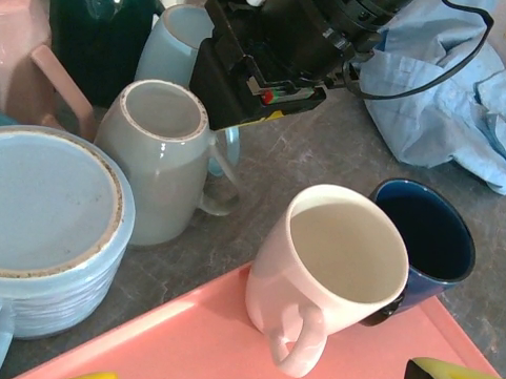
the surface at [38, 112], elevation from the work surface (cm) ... 3.7
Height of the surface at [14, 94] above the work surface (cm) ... 5.9
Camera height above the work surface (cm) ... 27.4
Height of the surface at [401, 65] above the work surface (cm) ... 7.8
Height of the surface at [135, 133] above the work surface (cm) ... 10.0
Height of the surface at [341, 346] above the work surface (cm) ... 0.0
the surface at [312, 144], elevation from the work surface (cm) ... 0.0
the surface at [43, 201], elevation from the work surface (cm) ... 8.3
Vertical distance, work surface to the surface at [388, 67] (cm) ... 6.8
